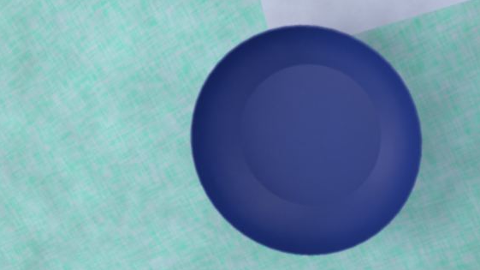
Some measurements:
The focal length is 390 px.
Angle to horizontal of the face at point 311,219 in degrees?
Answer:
42 degrees
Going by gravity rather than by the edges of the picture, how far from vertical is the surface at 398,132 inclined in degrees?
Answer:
46 degrees
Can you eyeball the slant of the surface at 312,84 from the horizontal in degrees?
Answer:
0 degrees
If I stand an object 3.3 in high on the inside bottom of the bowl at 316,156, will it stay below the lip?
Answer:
no
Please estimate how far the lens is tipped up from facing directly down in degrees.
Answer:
22 degrees
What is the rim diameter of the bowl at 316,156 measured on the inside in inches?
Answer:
7.3 in
